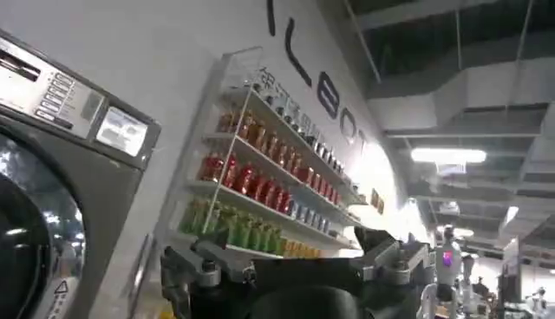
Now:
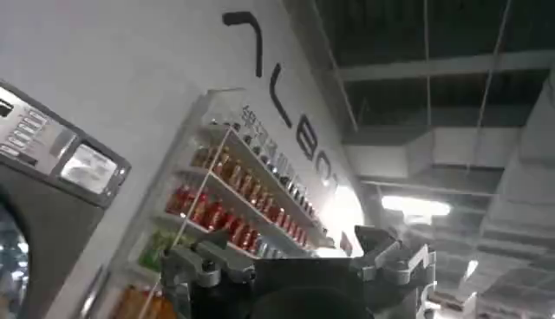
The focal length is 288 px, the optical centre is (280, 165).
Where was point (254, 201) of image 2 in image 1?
[282, 162]
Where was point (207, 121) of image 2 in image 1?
[227, 86]
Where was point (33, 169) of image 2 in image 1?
[69, 133]
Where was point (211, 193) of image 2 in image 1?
[239, 158]
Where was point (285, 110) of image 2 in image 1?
[304, 68]
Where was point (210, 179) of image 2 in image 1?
[237, 144]
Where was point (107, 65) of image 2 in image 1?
[121, 38]
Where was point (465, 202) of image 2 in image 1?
[503, 146]
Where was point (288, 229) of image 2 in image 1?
[319, 188]
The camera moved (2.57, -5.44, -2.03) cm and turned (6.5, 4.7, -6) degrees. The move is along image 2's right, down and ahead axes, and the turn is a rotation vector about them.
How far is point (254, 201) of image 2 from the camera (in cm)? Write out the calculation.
Same point in image 1: (282, 162)
Lens distortion: small
Corrected for the turn = (282, 162) rotated by (-6.5, -4.7, 6) degrees = (257, 194)
Shift in y = 194 - 201 = -7 px, too small to triangulate
Estimated depth ~ 221.5 cm
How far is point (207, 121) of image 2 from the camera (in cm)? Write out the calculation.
Same point in image 1: (227, 86)
Lens distortion: small
Corrected for the turn = (227, 86) rotated by (-6.5, -4.7, 6) degrees = (211, 113)
Shift in y = 113 - 121 = -8 px, too small to triangulate
Estimated depth ~ 202.1 cm
